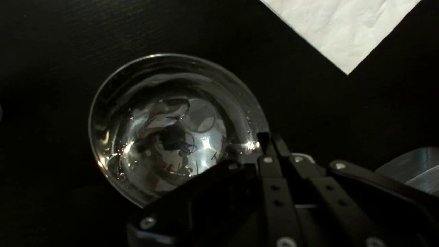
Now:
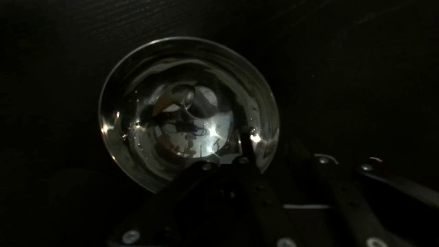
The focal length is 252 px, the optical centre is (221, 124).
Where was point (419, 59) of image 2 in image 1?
[304, 91]
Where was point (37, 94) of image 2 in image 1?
[56, 137]
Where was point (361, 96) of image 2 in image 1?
[273, 117]
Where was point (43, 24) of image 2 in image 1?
[56, 92]
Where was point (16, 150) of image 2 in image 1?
[45, 176]
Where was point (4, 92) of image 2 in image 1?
[33, 138]
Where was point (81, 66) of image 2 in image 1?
[84, 116]
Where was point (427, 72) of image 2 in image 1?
[311, 98]
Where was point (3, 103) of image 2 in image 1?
[33, 145]
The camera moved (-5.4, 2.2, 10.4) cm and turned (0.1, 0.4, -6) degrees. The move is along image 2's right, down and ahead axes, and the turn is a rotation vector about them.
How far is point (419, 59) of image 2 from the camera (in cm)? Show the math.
Match in image 1: (304, 91)
Lens distortion: small
With the camera's turn undone = (304, 91) rotated by (-0.1, -0.4, 6) degrees = (305, 100)
Parallax in x = 305 - 419 = -114 px
Pixels from centre = 305 - 221 = 84 px
Depth = (focal length * move right - pixels from centre * move ahead) / parallax = (252 * (-5.4) - 84 * 10.4) / (-114) = (-1360.8 - 873.6) / (-114) = -2234.4 / (-114) = 19.6 cm
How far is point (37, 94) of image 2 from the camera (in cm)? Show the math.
Match in image 1: (56, 137)
Lens distortion: small
With the camera's turn undone = (56, 137) rotated by (-0.1, -0.4, 6) degrees = (53, 120)
Parallax in y = 120 - 94 = 26 px
Pixels from centre = 120 - 124 = -4 px
Depth = (focal length * move down - pixels from centre * move ahead) / parallax = (252 * 2.2 - (-4) * 10.4) / 26 = (554.4 - (-41.6)) / 26 = 596 / 26 = 22.9 cm
